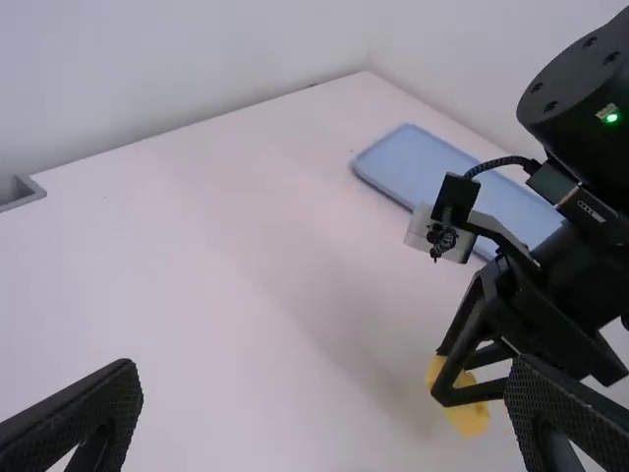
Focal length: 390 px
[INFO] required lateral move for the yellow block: Right.
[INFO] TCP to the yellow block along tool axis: 107 mm.
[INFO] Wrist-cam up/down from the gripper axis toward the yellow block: Down.
